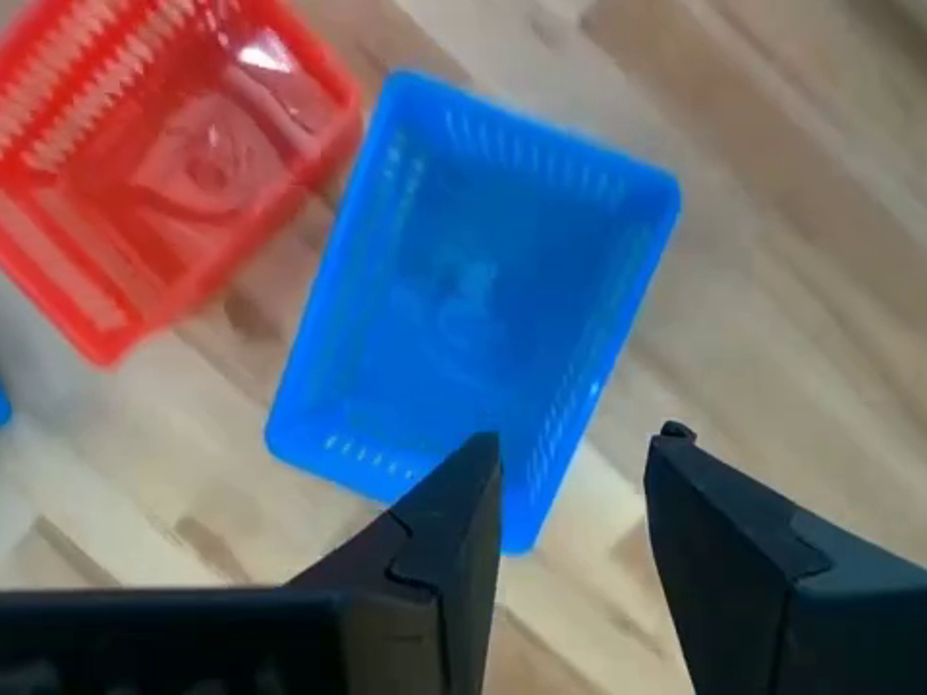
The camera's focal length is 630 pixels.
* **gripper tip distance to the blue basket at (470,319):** 187 millimetres
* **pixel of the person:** Not visible
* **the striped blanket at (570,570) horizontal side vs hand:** Not in this picture
